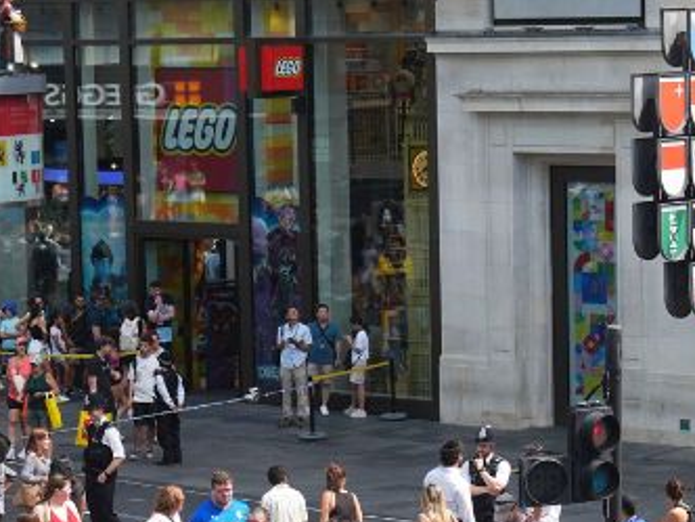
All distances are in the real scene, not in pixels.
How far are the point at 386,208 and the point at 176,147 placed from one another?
4.09 m

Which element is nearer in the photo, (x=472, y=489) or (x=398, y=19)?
(x=472, y=489)

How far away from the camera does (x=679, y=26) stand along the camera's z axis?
64.4 feet

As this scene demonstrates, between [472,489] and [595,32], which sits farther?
[595,32]

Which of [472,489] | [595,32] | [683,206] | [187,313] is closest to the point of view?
[683,206]

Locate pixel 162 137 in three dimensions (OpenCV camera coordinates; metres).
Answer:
(-2.70, -1.80, 39.95)

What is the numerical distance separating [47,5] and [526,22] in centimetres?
942

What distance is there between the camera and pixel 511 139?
115 ft

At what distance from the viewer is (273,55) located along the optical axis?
1486 inches

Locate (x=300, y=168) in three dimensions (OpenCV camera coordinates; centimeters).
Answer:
(-65, -128, 3796)

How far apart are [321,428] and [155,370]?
11.2ft

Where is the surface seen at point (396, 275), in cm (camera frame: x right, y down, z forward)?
(67, 20, 3705)

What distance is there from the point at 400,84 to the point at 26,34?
25.1 feet

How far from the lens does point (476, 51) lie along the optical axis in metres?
35.2

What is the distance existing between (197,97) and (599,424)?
915 inches

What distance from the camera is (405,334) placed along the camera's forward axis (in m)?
37.0

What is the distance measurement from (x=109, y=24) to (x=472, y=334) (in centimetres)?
832

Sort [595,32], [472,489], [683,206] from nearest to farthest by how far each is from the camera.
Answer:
[683,206]
[472,489]
[595,32]

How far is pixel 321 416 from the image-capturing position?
3741 centimetres

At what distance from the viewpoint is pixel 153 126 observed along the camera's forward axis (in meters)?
40.1

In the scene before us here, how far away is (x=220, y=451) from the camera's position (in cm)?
3496

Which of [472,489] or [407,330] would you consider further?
[407,330]

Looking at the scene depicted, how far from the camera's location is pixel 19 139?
97.9 feet
